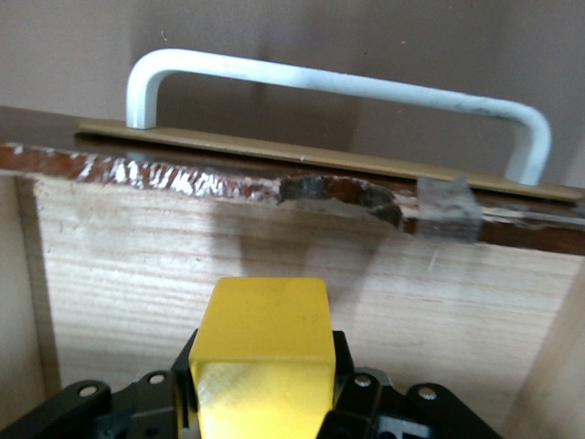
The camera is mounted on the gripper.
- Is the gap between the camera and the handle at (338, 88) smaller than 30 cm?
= Yes.
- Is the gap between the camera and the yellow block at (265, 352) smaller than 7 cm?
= No.
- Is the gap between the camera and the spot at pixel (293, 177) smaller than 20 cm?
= Yes.
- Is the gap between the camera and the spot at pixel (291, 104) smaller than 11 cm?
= No.
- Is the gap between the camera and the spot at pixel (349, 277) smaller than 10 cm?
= No.
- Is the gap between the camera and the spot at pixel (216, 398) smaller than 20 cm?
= Yes.
